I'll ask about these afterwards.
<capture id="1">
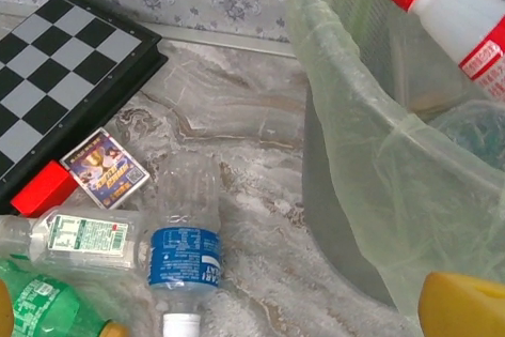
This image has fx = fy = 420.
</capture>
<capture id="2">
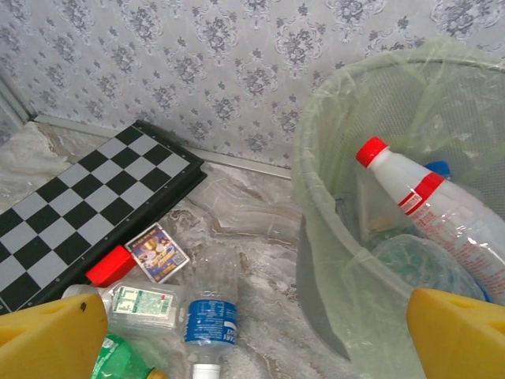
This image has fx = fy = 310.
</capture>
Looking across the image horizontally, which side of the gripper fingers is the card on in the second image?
Left
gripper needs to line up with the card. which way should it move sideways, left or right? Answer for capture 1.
Left
